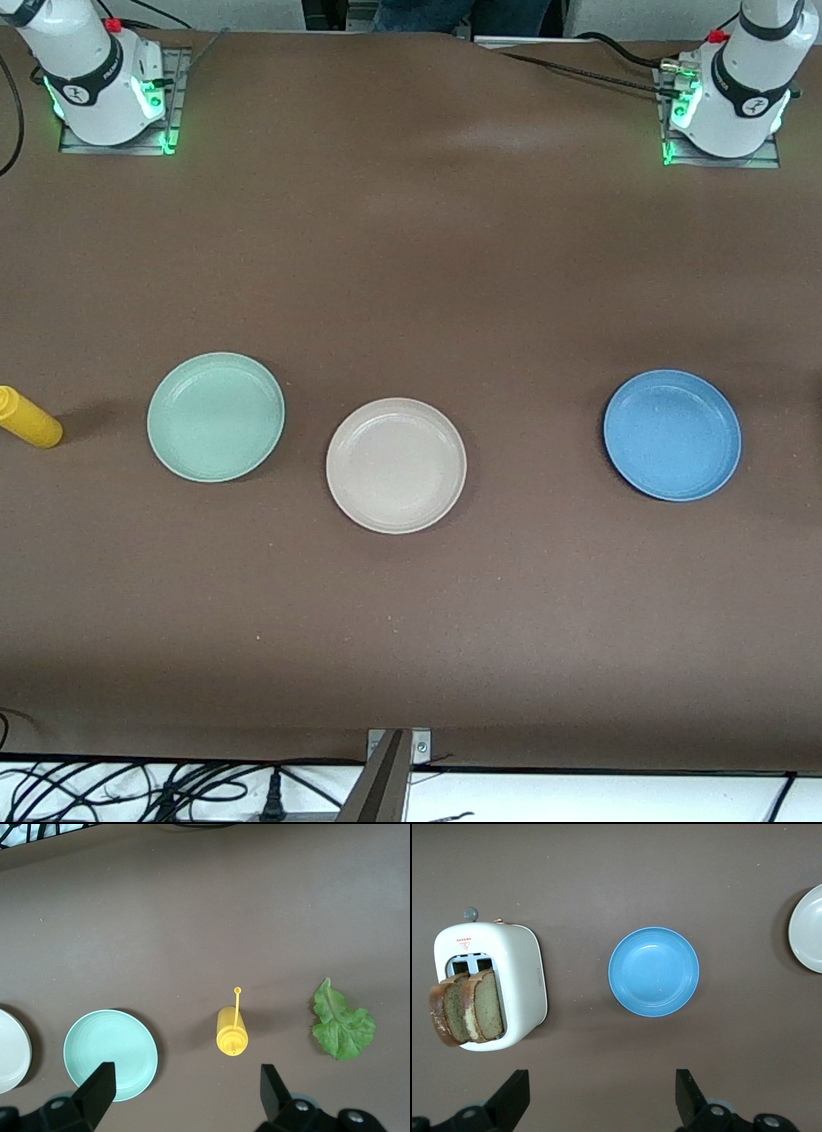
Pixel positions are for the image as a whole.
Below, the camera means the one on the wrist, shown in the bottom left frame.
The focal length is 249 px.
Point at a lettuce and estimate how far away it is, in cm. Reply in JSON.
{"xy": [341, 1030], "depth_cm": 49.5}
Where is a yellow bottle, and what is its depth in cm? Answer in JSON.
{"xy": [231, 1037], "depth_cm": 36.7}
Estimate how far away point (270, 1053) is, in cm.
52.0
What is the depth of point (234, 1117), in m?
0.540
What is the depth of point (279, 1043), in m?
0.517
